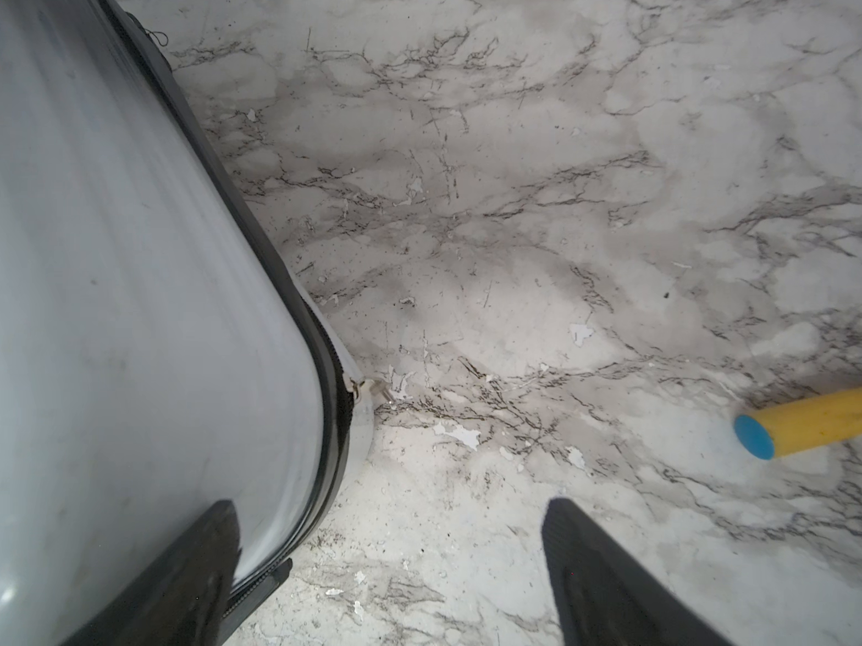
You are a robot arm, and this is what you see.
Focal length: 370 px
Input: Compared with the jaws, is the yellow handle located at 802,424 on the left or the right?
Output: right
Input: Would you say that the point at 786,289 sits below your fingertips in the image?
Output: no
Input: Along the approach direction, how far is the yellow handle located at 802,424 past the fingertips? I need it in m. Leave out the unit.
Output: 0.101
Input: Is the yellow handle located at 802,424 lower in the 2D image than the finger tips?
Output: no
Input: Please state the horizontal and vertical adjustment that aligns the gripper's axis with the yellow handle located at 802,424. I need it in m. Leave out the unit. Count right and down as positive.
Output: [0.239, 0.058]
